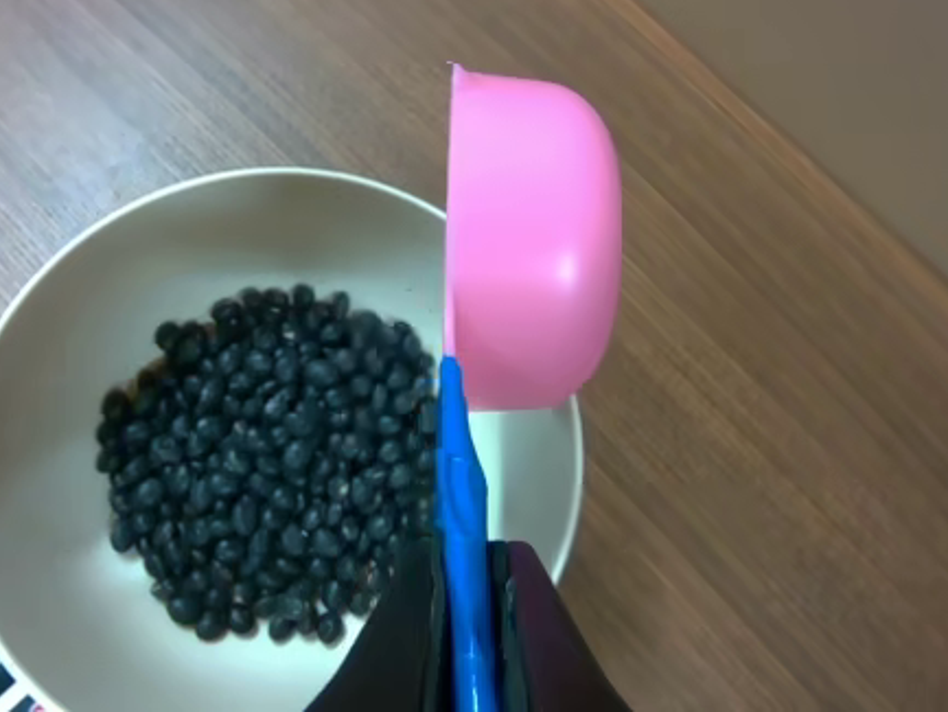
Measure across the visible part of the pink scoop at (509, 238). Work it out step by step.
Physical size ~ 3.0 cm
Edge pixels: (446, 237), (619, 241)
Size in the image = sqrt((619 - 446)**2 + (241 - 237)**2) = 173 px
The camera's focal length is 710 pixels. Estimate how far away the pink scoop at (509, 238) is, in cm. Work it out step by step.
Depth = focal length * physical size / size in the image = 710 * 3.0 / 173 = 12.3 cm
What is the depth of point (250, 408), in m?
0.235
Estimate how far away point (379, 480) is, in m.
0.241
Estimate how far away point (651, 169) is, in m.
0.385
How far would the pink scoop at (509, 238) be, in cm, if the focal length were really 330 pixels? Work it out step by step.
Depth = focal length * physical size / size in the image = 330 * 3.0 / 173 = 5.7 cm
